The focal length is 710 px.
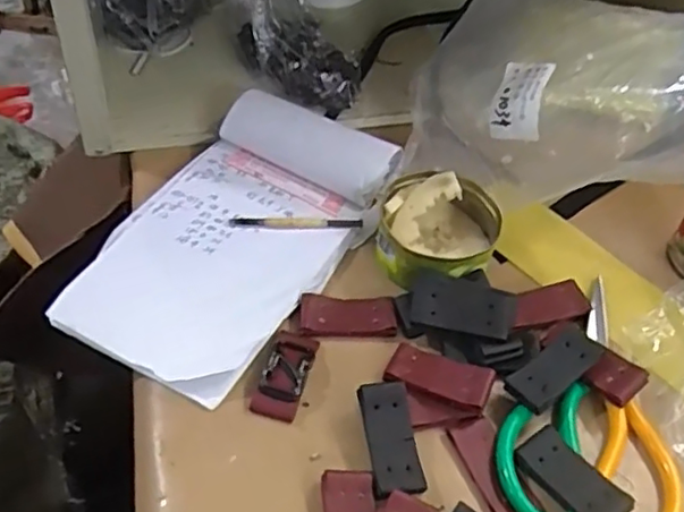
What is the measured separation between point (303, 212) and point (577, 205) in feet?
0.701

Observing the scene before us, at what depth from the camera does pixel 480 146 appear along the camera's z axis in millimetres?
559

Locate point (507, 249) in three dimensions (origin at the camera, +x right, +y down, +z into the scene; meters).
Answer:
(0.119, -0.004, 0.511)

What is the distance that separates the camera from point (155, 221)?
1.599 ft

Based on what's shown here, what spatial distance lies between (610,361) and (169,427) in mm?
264

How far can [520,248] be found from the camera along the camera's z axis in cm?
51.5

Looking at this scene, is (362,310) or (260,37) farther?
(260,37)

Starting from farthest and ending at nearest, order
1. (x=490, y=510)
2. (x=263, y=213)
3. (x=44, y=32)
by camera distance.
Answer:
(x=44, y=32), (x=263, y=213), (x=490, y=510)

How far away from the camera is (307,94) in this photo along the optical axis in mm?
580

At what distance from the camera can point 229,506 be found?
0.377 meters

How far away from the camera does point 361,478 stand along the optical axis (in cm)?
38.3

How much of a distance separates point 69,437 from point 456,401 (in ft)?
1.794

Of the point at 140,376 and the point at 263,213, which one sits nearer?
the point at 140,376

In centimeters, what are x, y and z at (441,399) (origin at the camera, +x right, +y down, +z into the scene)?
(5.9, 8.5, 41.9)

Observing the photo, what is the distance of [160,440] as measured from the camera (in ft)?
1.309

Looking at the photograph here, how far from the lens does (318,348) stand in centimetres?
44.3

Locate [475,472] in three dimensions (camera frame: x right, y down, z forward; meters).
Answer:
(0.075, 0.122, 0.397)

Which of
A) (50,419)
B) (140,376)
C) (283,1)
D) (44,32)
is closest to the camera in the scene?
(140,376)

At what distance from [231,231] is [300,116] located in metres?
0.111

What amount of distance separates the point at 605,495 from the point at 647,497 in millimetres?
37

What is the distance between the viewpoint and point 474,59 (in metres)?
0.544

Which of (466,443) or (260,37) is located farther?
(260,37)

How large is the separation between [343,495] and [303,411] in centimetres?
6.0
